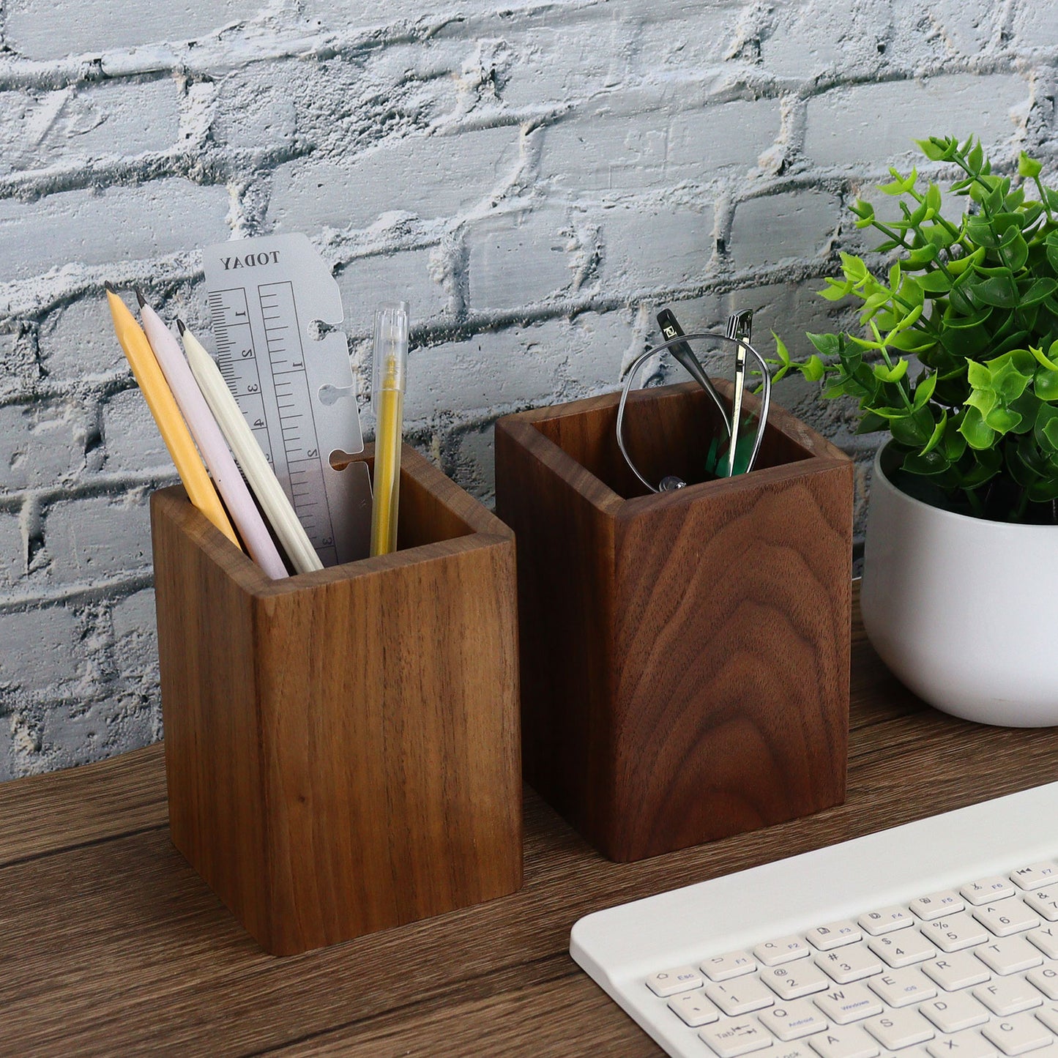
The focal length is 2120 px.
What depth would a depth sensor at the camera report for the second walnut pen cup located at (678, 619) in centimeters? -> About 60.3 cm.
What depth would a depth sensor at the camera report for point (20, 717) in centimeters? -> About 70.4 cm.
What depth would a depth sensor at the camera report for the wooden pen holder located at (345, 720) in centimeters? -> About 56.7 cm.
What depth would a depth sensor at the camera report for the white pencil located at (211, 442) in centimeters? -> About 58.0 cm.
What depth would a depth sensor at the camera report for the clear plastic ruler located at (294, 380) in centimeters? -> About 60.6 cm.
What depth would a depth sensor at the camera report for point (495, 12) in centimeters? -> About 67.2 cm.
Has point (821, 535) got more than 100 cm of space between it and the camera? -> No.
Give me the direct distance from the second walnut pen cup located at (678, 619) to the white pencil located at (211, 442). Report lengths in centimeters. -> About 14.0 cm.
